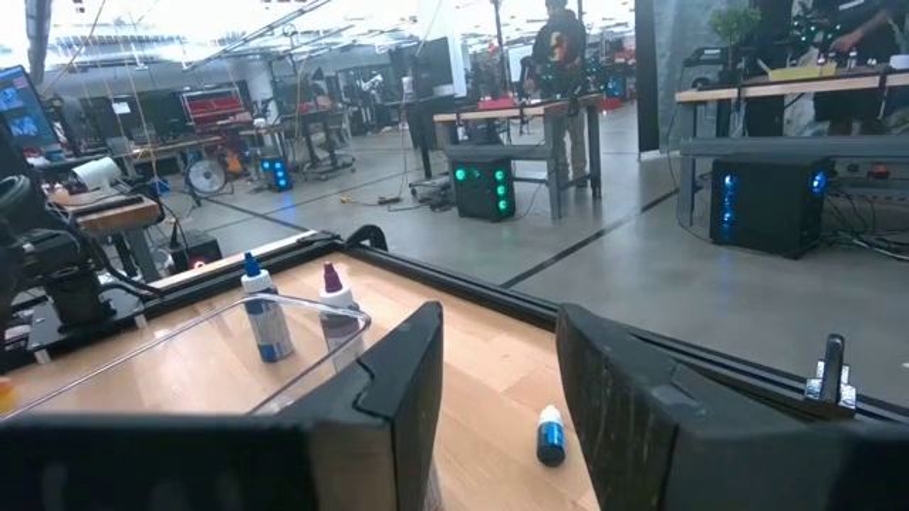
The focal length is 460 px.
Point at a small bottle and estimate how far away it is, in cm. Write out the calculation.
Location: (550, 432)
Edges: (551, 406), (551, 466)
Size in the image = 466 - 406 = 60 px
Real size ≈ 4.2 cm
Depth = focal length × real size / size in the image = 460 × 4.2 / 60 = 32.2 cm
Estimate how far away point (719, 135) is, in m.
2.685
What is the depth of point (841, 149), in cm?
206.8
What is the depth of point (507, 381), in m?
0.394
